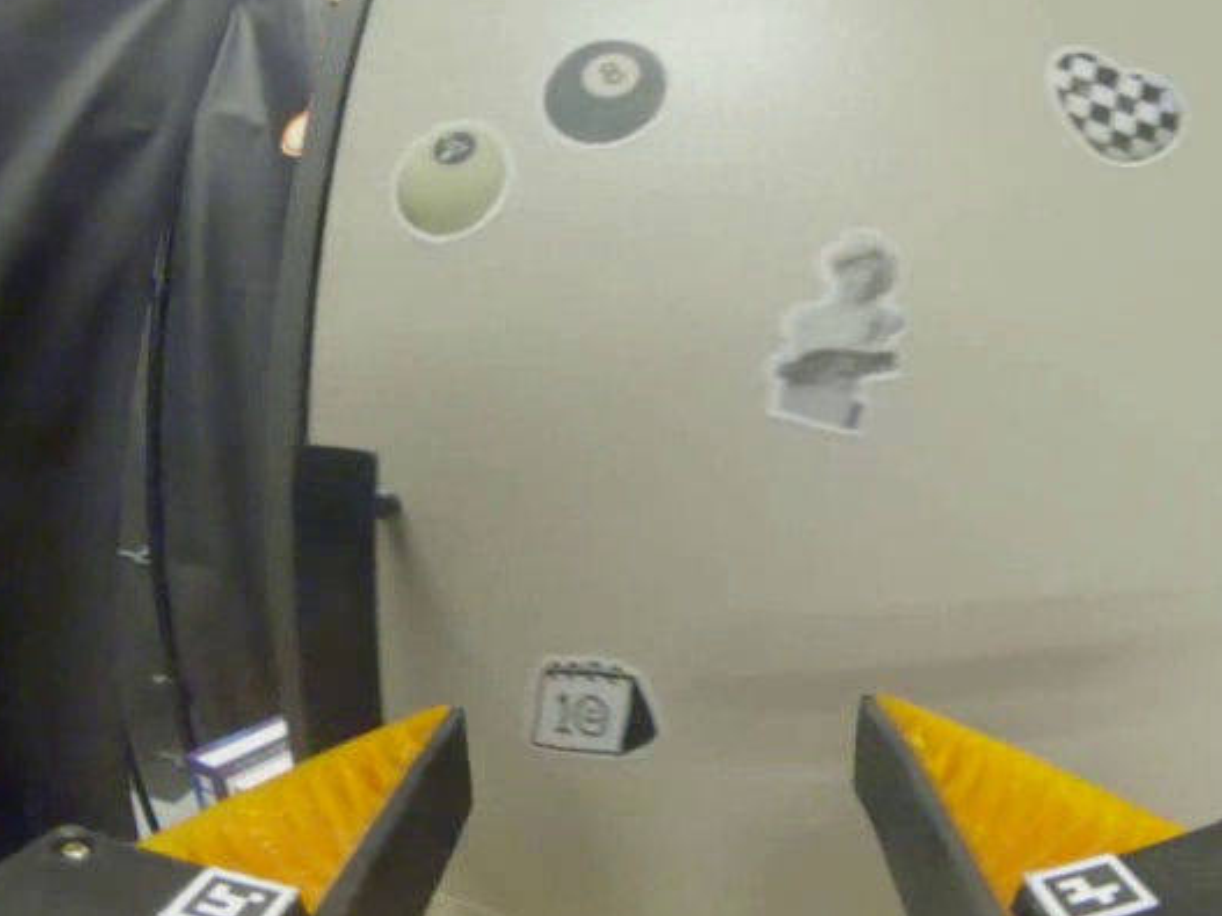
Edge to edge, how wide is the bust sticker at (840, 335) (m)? 0.036 meters
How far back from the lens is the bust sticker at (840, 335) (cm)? 21.6 centimeters
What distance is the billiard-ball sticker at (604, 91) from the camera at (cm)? 24.3 centimeters
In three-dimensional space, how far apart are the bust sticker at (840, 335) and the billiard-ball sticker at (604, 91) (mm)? 130 millimeters
